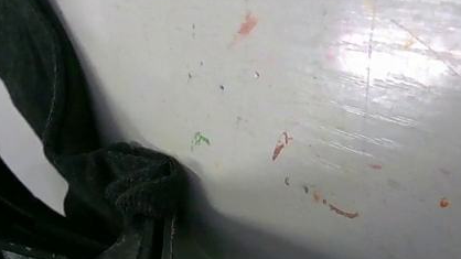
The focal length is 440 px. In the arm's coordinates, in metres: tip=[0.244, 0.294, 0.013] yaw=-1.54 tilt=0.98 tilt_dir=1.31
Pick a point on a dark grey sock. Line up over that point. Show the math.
Dark grey sock: at (119, 181)
Where the gripper would land: (175, 209)
Offset right in the picture ≈ -0.015 m
Offset up in the picture ≈ 0.008 m
Picture right, in the arm's axes = (cos(yaw), sin(yaw)) = (cos(-1.54), sin(-1.54)) = (0.031, -1.000)
Picture up, in the arm's axes = (-sin(yaw), cos(yaw)) = (1.000, 0.031)
Move = offset right * picture right + offset up * picture up = -0.015 * (0.031, -1.000) + 0.008 * (1.000, 0.031) = (0.008, 0.015) m
Goal = tip + move = (0.244, 0.294) + (0.008, 0.015) = (0.252, 0.309) m
Distance to move = sqrt(0.008^2 + 0.015^2) = 0.017 m
Already lined up (within 0.02 m)? 0.017 < 0.02, so yes
